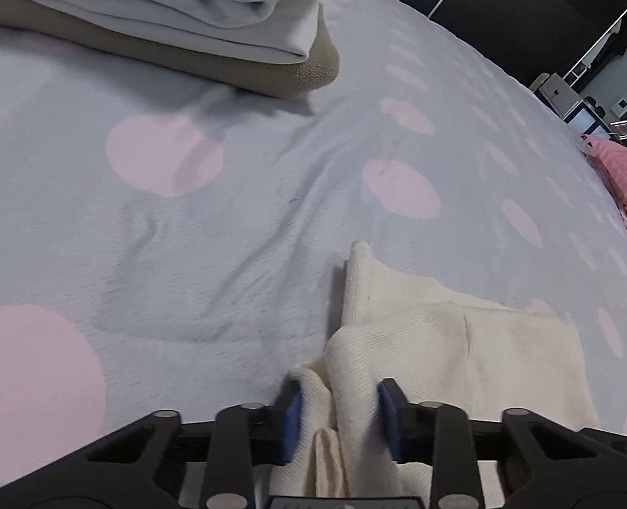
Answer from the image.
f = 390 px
**Question:** For the surface at (532, 139) and the surface at (607, 305), how much farther from the camera is the first? A rough figure will do.
**Answer:** around 31 cm

**Question:** How far is the surface at (334, 381) located from the surface at (607, 305)? A rough figure will do.
**Answer:** around 48 cm

**Question:** dist the surface at (392, 68) to the surface at (532, 139)? A rough figure will do.
**Answer:** around 41 cm

**Question:** Which is closer to where the photo was taken from, the surface at (332, 98) or the surface at (334, 381)?
**Answer:** the surface at (334, 381)

**Question:** Tell me the distance between the camera and the surface at (392, 68). A rough figure will do.
**Answer:** around 53 cm

